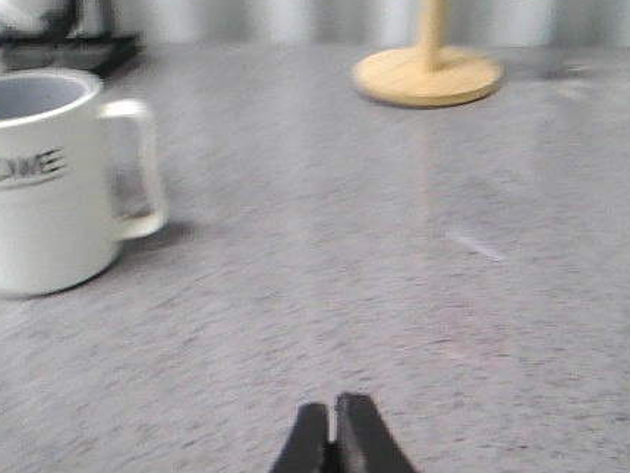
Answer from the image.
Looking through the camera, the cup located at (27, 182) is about 350 mm away.
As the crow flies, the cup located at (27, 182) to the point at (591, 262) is 289 mm.
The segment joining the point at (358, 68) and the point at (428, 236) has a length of 290 mm.
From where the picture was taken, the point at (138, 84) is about 689 mm away.
